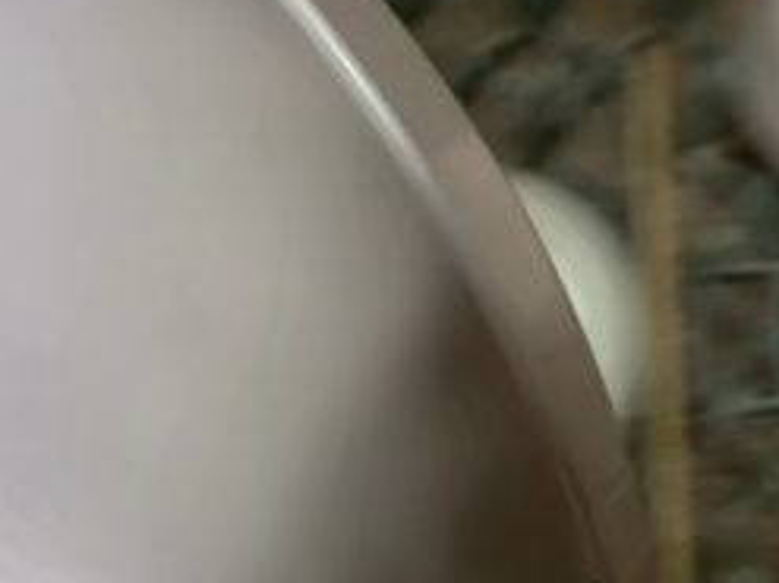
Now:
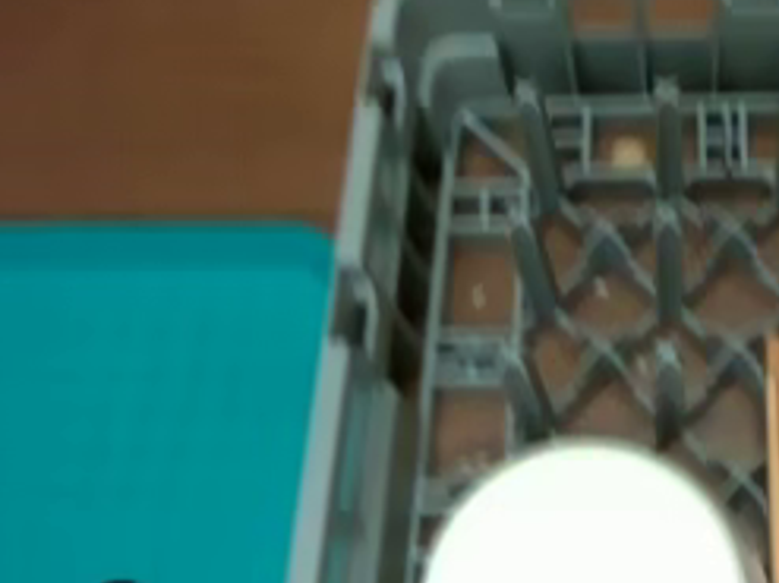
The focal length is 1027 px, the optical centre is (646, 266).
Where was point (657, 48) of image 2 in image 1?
out of view
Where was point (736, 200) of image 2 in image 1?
out of view
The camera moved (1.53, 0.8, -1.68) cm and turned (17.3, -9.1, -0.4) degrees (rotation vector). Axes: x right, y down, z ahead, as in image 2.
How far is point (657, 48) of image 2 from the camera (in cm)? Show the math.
Same point in image 1: out of view, so can't triangulate
Depth ≈ 43.9 cm
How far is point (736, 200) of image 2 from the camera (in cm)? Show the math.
Same point in image 1: out of view, so can't triangulate
Depth ≈ 45.4 cm
